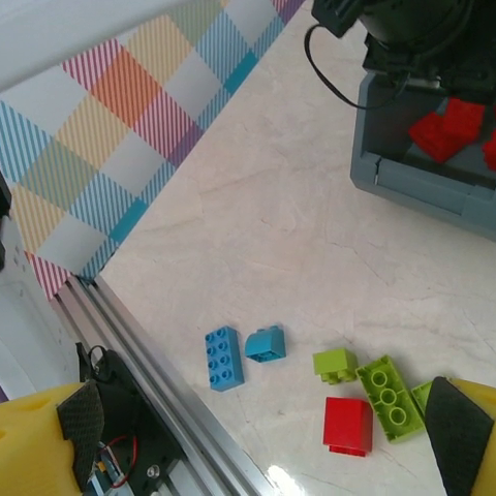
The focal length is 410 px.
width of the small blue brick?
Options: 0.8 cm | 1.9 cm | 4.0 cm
4.0 cm
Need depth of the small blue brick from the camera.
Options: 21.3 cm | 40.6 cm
40.6 cm
